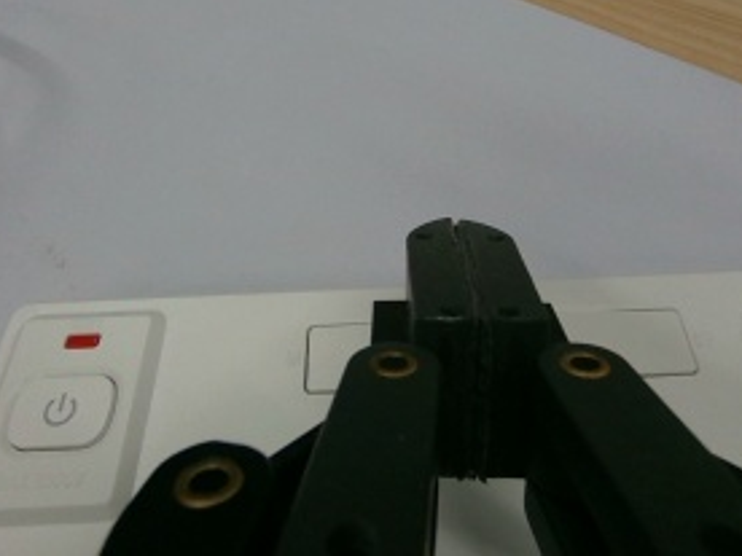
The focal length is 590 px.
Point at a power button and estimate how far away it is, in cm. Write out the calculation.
Location: (63, 406)
Edges: (12, 413), (111, 413)
Apparent size = 111 - 12 = 99 px
True size ≈ 1.8 cm
Depth = focal length · true size / apparent size = 590 · 1.8 / 99 = 10.7 cm
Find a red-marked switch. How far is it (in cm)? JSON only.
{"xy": [79, 342], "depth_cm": 11.3}
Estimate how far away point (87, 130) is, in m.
0.184
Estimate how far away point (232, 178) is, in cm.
17.1
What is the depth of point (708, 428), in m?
0.102
